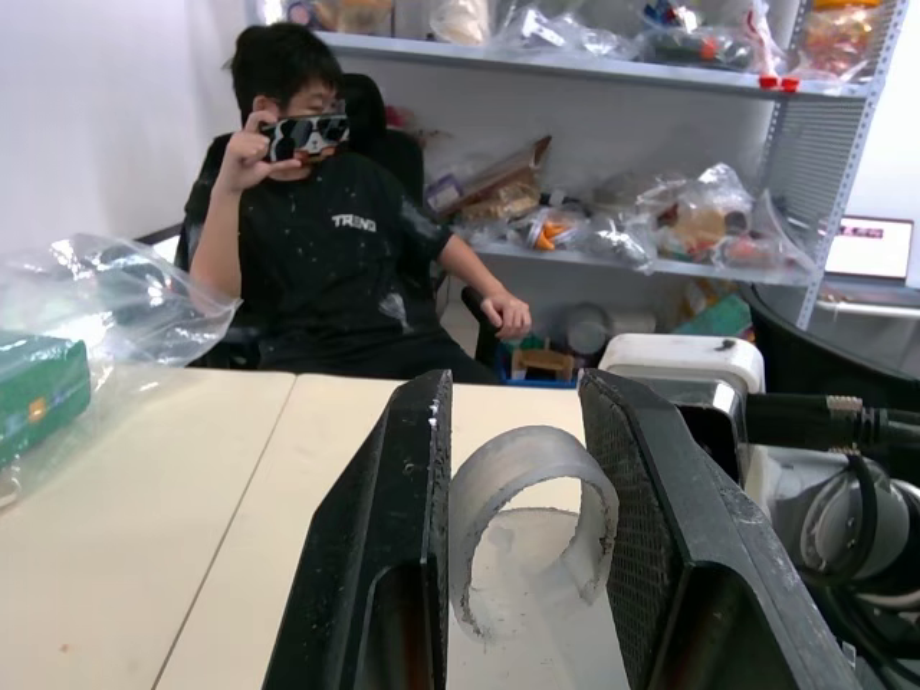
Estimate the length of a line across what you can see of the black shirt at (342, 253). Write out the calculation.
Physical span ≈ 33.2 cm
Edge pixels: (316, 167), (371, 347)
Apparent span = √((371 − 316)² + (347 − 167)²) = 188 px
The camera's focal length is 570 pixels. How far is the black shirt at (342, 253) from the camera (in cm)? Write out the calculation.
Distance from the camera = focal length × physical span / apparent span = 570 × 33.2 / 188 = 100.7 cm
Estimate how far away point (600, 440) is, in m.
0.09
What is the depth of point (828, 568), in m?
0.25
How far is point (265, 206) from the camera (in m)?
0.96
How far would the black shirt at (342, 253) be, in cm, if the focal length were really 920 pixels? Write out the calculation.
Distance from the camera = focal length × physical span / apparent span = 920 × 33.2 / 188 = 162.5 cm
